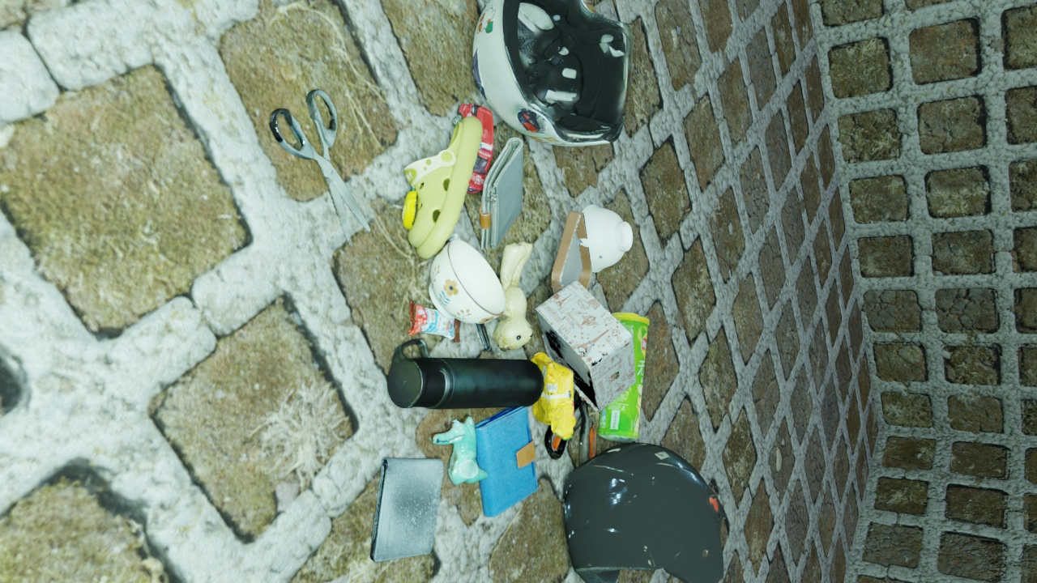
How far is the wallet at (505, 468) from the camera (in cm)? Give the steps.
Edges: (498, 412), (510, 506)
Real size across the line of sight ≈ 13.5 cm
Apparent size = √((510 - 498)² + (506 - 412)²) = 95 px
Focal length ≈ 740 px
Distance = focal length · real size / apparent size = 740 · 13.5 / 95 = 105.2 cm
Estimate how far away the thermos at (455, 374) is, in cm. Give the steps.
Edges: (388, 373), (543, 378)
Real size across the line of sight ≈ 20.3 cm
Apparent size = √((543 - 388)² + (378 - 373)²) = 155 px
Distance = focal length · real size / apparent size = 740 · 20.3 / 155 = 96.9 cm
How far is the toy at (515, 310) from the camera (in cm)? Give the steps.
Edges: (512, 243), (512, 349)
Real size across the line of sight ≈ 15.1 cm
Apparent size = 349 - 243 = 106 px
Distance = focal length · real size / apparent size = 740 · 15.1 / 106 = 105.4 cm
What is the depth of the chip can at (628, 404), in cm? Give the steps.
Edges: (629, 312), (617, 441)
Real size across the line of sight ≈ 22.8 cm
Apparent size = √((629 - 617)² + (441 - 312)²) = 130 px
Distance = focal length · real size / apparent size = 740 · 22.8 / 130 = 129.8 cm
